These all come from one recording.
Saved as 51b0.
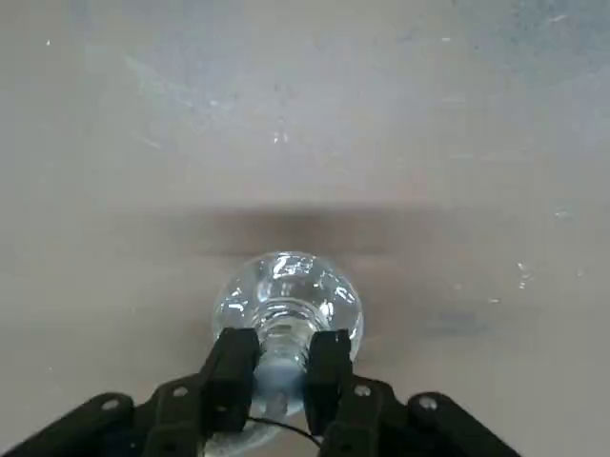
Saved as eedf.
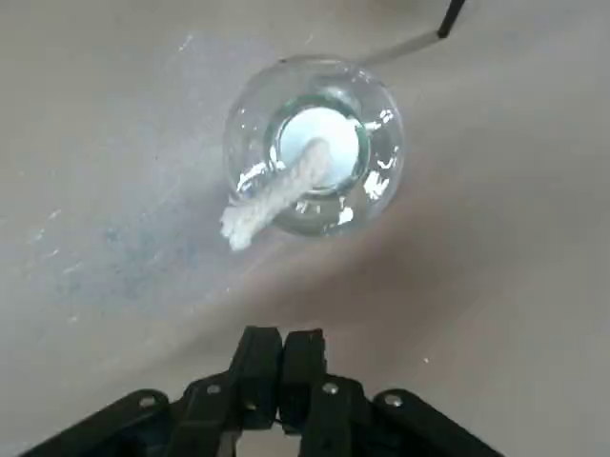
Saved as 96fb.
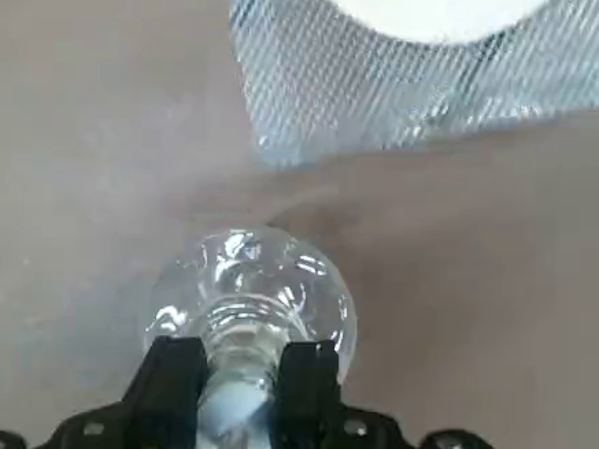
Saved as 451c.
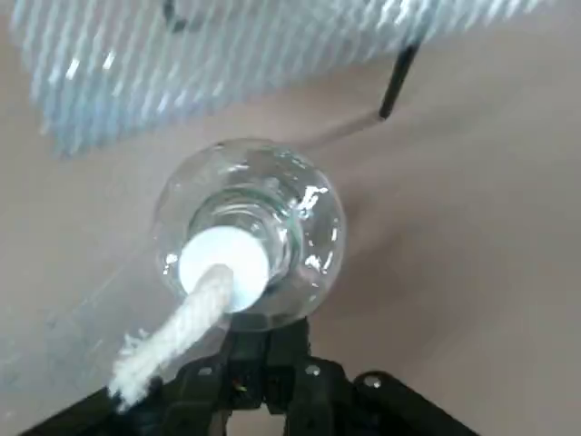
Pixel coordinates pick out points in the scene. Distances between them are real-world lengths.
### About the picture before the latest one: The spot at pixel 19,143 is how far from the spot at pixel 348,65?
20.1 centimetres

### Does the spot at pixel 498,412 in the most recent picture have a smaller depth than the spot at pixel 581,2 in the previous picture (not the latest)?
nope

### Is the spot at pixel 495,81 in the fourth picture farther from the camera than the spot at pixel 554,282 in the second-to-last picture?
nope

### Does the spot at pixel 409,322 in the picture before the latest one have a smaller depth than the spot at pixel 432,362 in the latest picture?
nope

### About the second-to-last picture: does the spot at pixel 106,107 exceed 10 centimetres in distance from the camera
yep

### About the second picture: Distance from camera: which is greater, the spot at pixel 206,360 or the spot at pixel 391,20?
the spot at pixel 206,360

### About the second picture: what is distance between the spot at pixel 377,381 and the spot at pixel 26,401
21.8 centimetres

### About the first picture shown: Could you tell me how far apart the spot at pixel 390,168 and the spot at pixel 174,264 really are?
14.5 centimetres

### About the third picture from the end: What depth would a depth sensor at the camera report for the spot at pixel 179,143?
20.1 centimetres

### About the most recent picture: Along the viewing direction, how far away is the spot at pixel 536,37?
17.8 centimetres

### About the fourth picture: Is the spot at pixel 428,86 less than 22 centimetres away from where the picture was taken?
yep

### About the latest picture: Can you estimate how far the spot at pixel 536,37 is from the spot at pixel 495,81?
2.9 centimetres

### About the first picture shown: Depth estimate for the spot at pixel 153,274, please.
22.9 centimetres

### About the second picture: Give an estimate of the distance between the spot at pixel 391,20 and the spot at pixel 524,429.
25.7 centimetres

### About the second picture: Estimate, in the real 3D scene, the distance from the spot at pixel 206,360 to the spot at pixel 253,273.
6.2 centimetres

